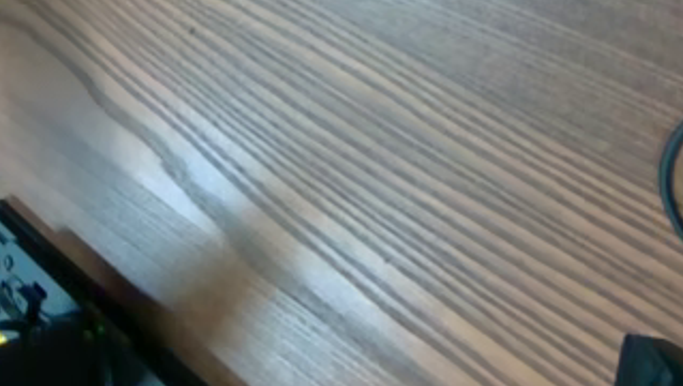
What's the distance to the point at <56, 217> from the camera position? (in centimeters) 48
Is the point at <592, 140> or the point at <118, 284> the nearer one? point at <592, 140>
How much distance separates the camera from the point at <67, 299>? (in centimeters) 44
